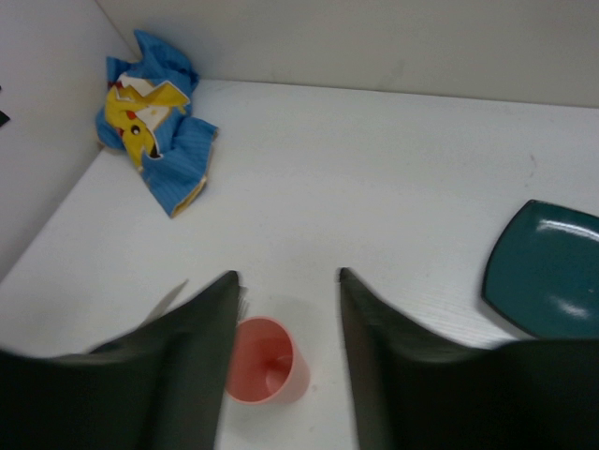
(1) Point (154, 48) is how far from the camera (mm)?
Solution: 774
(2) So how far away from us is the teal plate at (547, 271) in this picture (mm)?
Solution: 452
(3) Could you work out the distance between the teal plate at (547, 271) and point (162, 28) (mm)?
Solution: 821
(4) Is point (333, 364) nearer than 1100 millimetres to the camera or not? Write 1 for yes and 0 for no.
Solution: 1
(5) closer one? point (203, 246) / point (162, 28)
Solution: point (203, 246)
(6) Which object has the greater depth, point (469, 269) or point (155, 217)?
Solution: point (155, 217)
